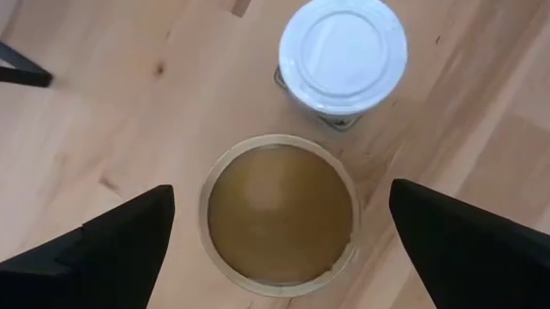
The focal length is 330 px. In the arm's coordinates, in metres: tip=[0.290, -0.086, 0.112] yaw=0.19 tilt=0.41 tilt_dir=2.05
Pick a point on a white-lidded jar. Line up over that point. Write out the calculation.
White-lidded jar: at (342, 51)
Where the gripper would land: (287, 176)
Offset right in the image ≈ 0.022 m
Offset up in the image ≈ 0.052 m
Image right, in the arm's axes = (cos(yaw), sin(yaw)) = (cos(0.19), sin(0.19)) = (0.982, 0.189)
Image up, in the arm's axes = (-sin(yaw), cos(yaw)) = (-0.189, 0.982)
Move = offset right * image right + offset up * image up = 0.022 * (0.982, 0.189) + 0.052 * (-0.189, 0.982) = (0.012, 0.055) m
Target = tip + move = (0.290, -0.086) + (0.012, 0.055) = (0.302, -0.031) m
Distance to move = sqrt(0.012^2 + 0.055^2) = 0.056 m
Lined up before moving (within 0.02 m)? 0.056 >= 0.02, so no
